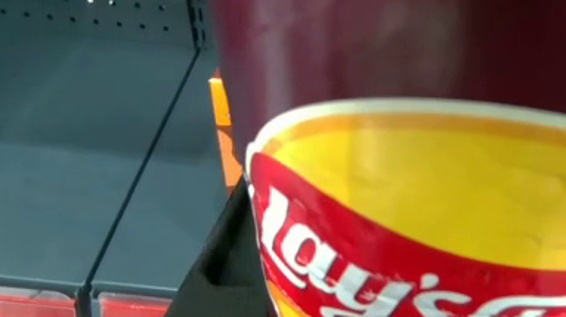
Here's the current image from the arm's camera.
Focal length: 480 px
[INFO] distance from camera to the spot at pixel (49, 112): 44.0 cm
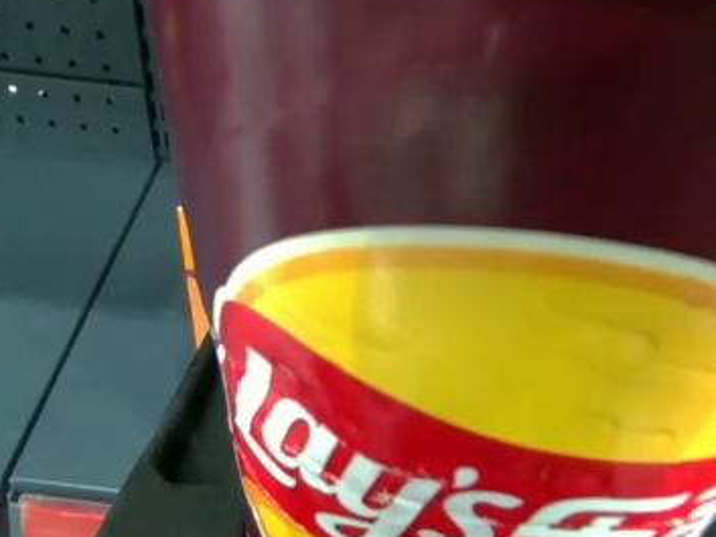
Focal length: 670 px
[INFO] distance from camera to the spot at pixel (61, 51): 44.2 cm
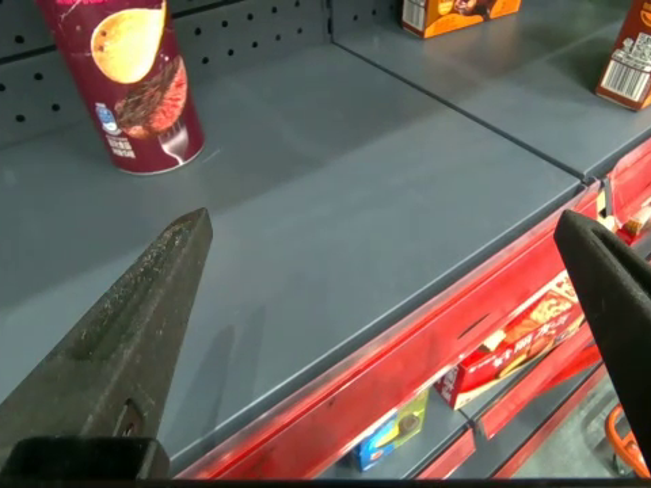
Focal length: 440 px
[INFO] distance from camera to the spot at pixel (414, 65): 37.1 cm
